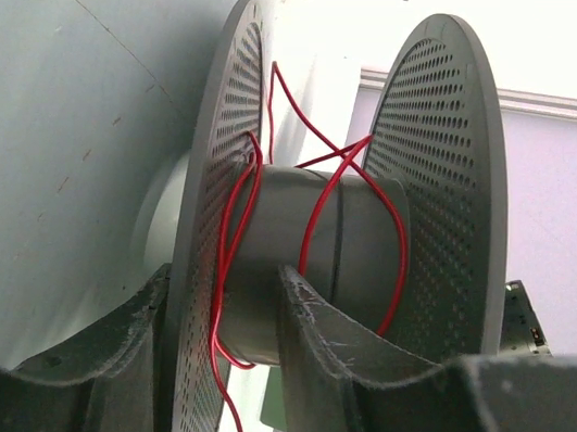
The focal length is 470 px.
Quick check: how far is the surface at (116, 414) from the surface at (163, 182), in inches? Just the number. 4.5
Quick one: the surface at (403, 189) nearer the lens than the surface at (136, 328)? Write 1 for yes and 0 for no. 0
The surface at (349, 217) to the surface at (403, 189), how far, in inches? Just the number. 1.0
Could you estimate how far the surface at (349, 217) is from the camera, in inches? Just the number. 6.7
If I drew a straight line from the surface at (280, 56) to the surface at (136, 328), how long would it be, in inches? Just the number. 9.3
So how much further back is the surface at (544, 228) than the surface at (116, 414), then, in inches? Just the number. 32.1
